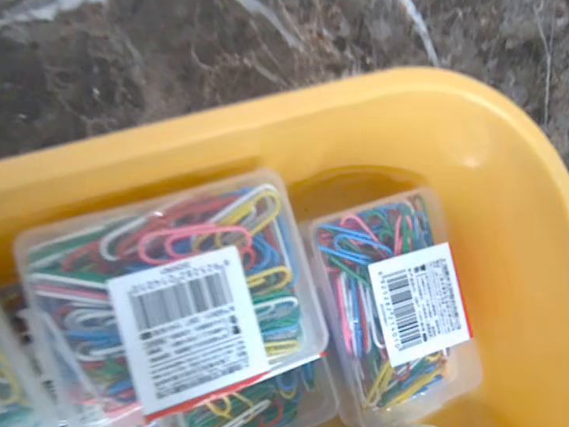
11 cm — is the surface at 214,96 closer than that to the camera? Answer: no
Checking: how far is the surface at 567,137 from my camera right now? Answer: about 23.5 cm
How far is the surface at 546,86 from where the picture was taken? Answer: about 23.6 cm
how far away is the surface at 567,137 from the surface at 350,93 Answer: about 14.7 cm
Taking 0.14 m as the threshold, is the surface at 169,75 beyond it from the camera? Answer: yes
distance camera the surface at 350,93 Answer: about 13.6 cm
